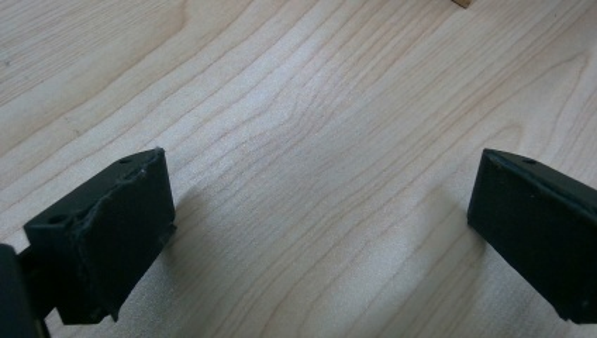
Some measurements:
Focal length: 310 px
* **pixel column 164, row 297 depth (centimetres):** 9
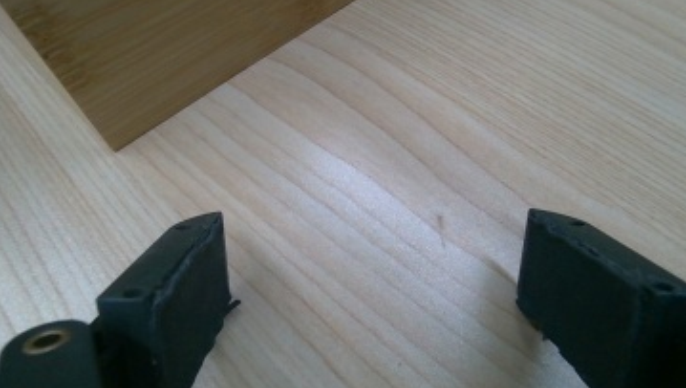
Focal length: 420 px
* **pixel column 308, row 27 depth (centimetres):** 15
